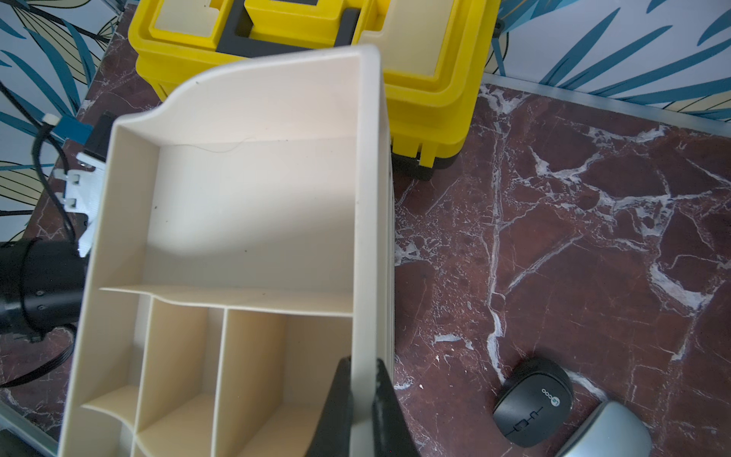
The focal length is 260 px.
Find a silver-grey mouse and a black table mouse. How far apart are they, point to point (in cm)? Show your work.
Silver-grey mouse: at (613, 433), depth: about 28.5 cm
Black table mouse: at (531, 410), depth: about 29.3 cm
Gap in the image plane: about 8.7 cm
Depth gap = 29.3 - 28.5 = 0.8 cm
Distance = sqrt(gap in the image plane^2 + depth gap^2) = sqrt(8.7^2 + 0.8^2) = 8.7 cm
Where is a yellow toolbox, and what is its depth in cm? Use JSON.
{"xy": [432, 69], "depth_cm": 20.7}
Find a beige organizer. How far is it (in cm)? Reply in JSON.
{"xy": [219, 222], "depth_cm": 16.1}
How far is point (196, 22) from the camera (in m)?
0.252
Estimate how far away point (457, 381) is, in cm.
33.2
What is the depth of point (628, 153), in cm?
34.0
